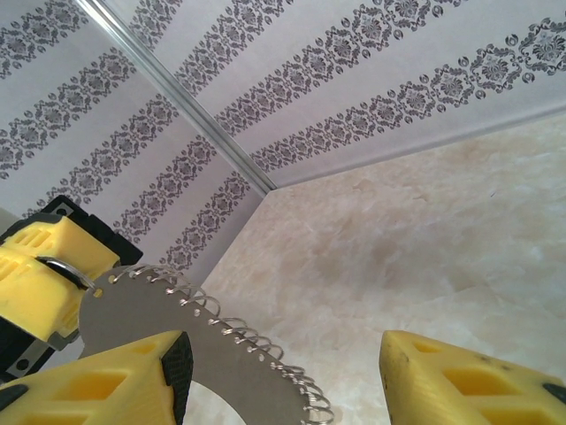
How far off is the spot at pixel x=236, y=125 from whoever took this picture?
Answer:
Somewhere near 87.2 centimeters.
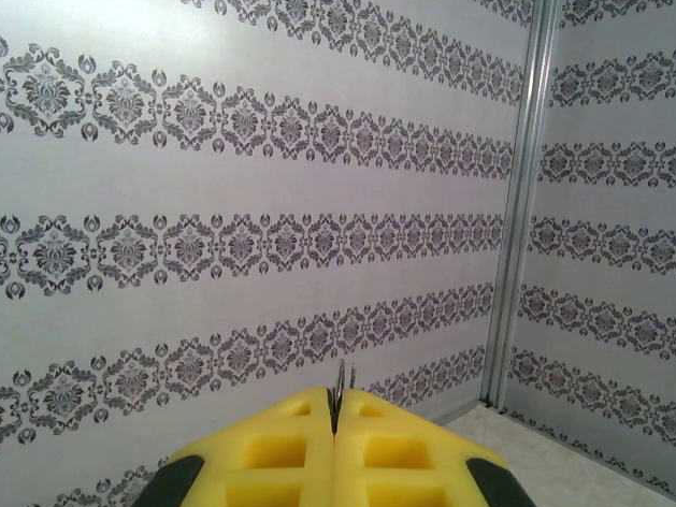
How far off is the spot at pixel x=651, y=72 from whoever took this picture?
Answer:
Somewhere near 66.1 centimeters.
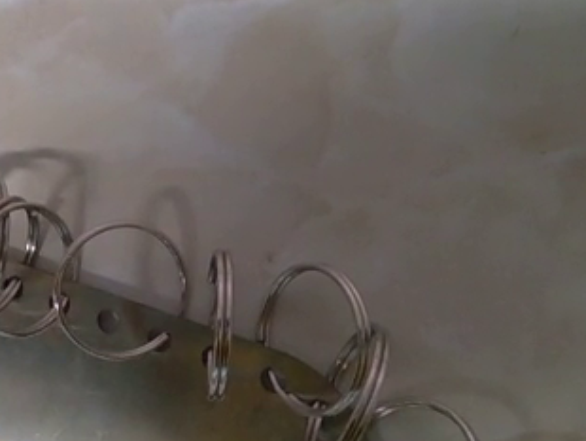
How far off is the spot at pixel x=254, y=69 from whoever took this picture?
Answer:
Somewhere near 12.3 centimeters.
